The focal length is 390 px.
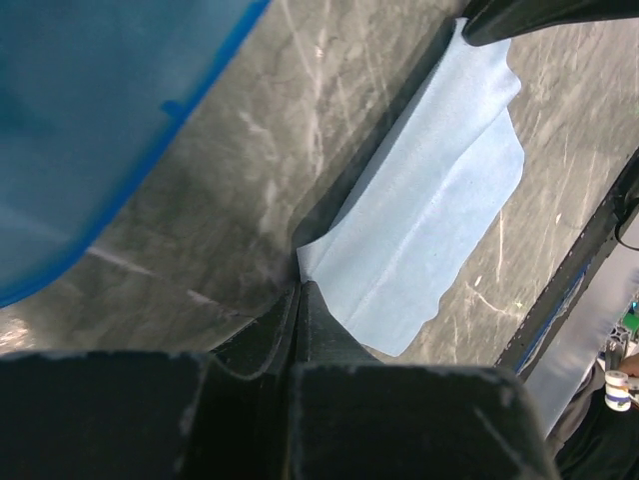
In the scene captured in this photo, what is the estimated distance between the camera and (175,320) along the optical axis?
12.6 centimetres

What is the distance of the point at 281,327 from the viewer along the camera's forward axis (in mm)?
96

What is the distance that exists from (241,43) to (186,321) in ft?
0.282

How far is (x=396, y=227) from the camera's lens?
178mm

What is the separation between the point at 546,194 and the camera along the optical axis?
10.78 inches

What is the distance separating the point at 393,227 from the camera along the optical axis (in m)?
0.177

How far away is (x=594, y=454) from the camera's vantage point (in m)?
0.912

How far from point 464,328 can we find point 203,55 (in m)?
0.249

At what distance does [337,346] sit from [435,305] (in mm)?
164

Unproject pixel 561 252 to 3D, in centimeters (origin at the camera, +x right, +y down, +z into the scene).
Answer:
(21.9, 0.9, 34.8)

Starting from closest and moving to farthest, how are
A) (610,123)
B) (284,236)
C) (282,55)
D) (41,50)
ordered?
(41,50), (282,55), (284,236), (610,123)

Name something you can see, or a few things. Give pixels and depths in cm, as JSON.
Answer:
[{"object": "case", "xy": [79, 120], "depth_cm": 8.8}, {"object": "cloth", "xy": [429, 200], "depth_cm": 18.6}]

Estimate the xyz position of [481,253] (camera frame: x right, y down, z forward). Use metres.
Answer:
(0.103, 0.007, 0.246)

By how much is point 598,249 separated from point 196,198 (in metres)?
0.439

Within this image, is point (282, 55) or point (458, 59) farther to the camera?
point (458, 59)

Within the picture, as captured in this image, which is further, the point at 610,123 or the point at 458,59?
the point at 610,123

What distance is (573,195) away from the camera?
30.9 centimetres

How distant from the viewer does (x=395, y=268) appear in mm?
192
